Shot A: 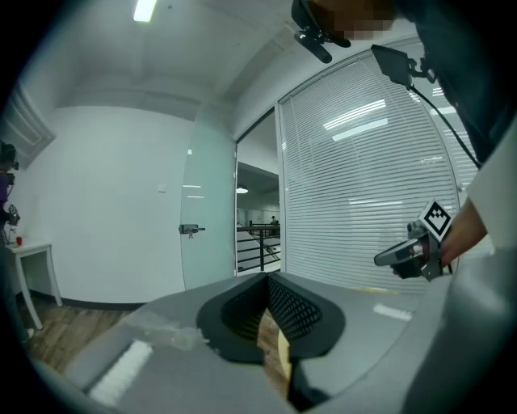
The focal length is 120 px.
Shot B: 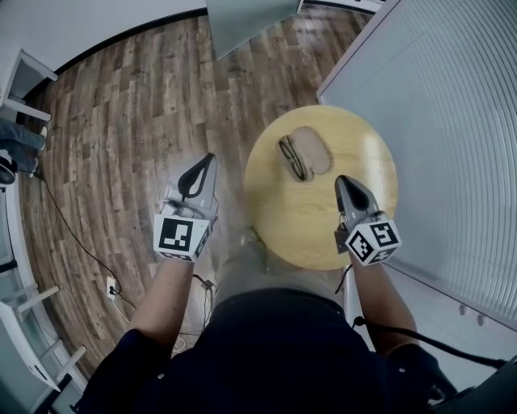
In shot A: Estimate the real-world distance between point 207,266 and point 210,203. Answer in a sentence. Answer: The distance from point 207,266 to point 210,203 is 60.4 centimetres.
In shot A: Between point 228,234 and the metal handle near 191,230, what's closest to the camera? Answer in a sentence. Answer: Measured from the camera, the closer of point 228,234 and the metal handle near 191,230 is the metal handle near 191,230.
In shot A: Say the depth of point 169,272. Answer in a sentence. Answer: Seen from the camera, point 169,272 lies at a depth of 114.6 centimetres.
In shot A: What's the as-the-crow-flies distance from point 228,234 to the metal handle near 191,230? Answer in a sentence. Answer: The distance separating point 228,234 and the metal handle near 191,230 is roughly 64.3 centimetres.
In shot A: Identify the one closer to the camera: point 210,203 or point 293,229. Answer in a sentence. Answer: Of the two, point 210,203 and point 293,229, the one nearest the camera is point 293,229.
